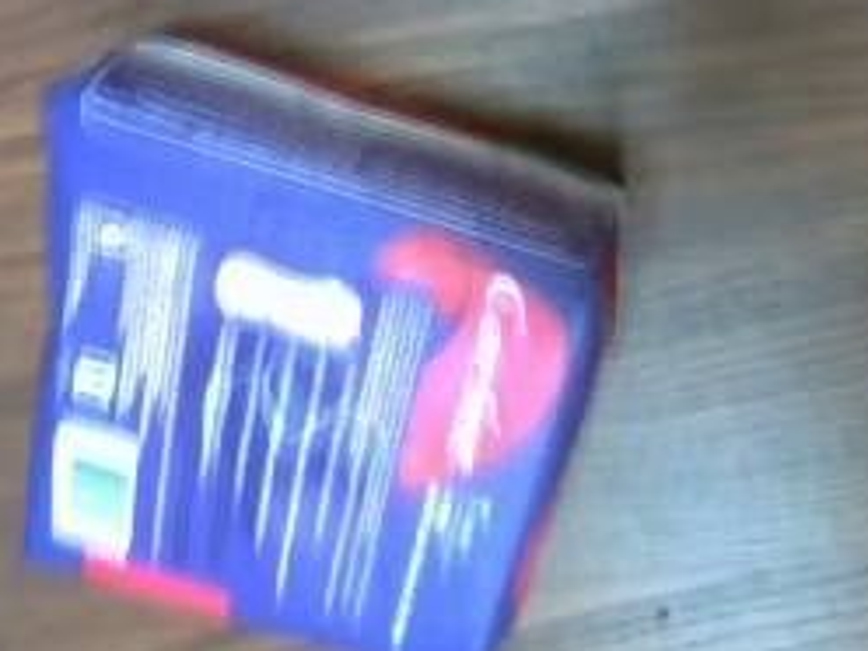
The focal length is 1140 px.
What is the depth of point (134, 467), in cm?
24.7
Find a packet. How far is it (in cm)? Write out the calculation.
Location: (330, 274)
Opposite edges: (49, 287), (571, 433)
Span in pixels = sqrt((571 - 49)^2 + (433 - 287)^2) = 542 px
Actual span ≈ 11.2 cm
Depth = focal length * actual span / span in pixels = 1140 * 11.2 / 542 = 23.6 cm
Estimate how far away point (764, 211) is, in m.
0.271
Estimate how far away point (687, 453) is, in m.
0.303
